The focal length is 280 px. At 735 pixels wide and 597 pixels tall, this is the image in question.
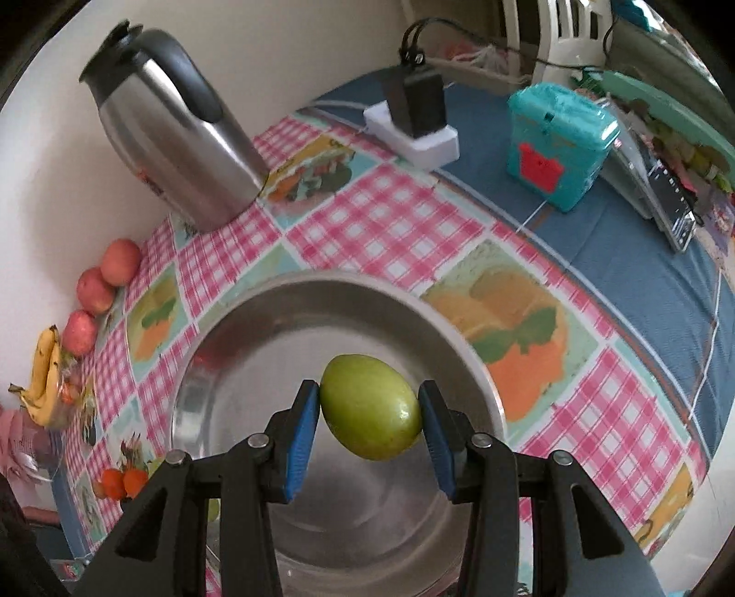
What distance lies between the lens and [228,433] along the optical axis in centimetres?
18.7

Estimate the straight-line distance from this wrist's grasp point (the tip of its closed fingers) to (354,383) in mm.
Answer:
25

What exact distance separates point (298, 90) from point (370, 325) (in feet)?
1.354

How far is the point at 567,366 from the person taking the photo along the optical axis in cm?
14.4

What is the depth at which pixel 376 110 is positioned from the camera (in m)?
0.248

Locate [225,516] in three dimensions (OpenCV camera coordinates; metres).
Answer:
(-0.032, 0.046, 0.046)

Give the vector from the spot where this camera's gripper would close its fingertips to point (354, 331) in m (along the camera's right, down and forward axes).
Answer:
(-0.009, -0.026, 0.058)

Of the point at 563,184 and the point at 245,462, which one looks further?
the point at 563,184

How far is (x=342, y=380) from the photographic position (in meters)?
0.110

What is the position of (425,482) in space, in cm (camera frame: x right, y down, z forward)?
(3.5, 9.9, 14.4)

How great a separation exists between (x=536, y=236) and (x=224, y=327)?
245 mm

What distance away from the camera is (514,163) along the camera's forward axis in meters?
0.190

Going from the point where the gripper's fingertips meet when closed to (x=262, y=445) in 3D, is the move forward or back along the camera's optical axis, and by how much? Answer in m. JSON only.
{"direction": "back", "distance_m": 0.055}

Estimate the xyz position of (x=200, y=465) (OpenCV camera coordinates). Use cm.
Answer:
(-5.1, 4.6, 6.7)

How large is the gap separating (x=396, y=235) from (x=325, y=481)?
184mm

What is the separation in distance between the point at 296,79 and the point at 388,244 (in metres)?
0.359

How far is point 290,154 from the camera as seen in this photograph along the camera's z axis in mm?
300

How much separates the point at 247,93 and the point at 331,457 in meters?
0.467

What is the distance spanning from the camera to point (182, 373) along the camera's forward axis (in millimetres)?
181

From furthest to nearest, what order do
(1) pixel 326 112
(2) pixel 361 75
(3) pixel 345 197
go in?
(2) pixel 361 75
(1) pixel 326 112
(3) pixel 345 197

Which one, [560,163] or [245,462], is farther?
[560,163]

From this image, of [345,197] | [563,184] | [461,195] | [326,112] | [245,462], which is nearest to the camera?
[245,462]

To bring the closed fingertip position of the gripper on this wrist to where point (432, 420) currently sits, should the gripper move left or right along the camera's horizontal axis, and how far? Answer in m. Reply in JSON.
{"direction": "right", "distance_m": 0.022}

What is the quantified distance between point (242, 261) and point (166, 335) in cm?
12.0

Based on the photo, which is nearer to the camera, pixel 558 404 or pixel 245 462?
pixel 245 462

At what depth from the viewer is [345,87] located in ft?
1.161

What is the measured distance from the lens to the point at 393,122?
218mm
